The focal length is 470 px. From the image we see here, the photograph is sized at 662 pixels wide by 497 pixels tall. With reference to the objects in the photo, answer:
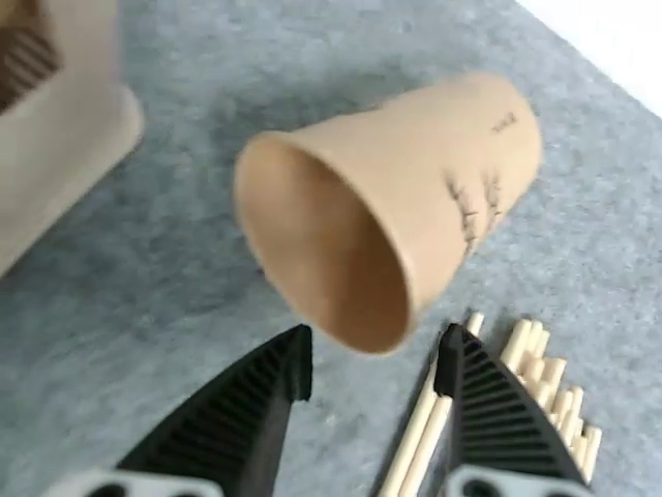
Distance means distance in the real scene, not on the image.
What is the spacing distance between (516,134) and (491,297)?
7.4 centimetres

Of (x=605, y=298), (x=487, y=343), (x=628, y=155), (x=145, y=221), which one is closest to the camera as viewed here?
(x=145, y=221)

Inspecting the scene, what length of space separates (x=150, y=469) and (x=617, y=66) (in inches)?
11.13

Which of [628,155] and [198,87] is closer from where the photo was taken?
[198,87]

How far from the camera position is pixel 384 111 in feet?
0.443

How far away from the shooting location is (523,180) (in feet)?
0.523

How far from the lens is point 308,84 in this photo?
19.3 cm

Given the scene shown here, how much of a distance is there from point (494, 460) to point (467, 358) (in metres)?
0.029

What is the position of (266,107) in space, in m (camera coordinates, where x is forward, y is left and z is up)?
(0.184, 0.030, 0.056)

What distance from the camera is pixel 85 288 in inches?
5.80

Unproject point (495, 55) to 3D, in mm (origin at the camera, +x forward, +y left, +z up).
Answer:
(231, -75, 95)

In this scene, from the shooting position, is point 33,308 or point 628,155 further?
point 628,155

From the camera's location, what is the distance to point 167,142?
16.8 cm

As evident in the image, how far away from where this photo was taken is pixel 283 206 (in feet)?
0.537

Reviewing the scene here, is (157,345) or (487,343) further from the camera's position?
(487,343)

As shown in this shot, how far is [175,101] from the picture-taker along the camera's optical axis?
17.2 cm

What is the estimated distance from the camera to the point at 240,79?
183 millimetres

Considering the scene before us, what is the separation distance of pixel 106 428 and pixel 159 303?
0.129ft

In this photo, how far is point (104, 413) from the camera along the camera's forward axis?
5.53 inches

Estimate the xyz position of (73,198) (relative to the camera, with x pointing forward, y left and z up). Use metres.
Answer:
(0.150, 0.086, 0.016)

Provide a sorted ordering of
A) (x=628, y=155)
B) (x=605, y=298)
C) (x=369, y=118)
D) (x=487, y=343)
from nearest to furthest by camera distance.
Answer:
(x=369, y=118) → (x=487, y=343) → (x=605, y=298) → (x=628, y=155)

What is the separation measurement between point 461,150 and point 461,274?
7.5cm

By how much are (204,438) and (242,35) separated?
0.159m
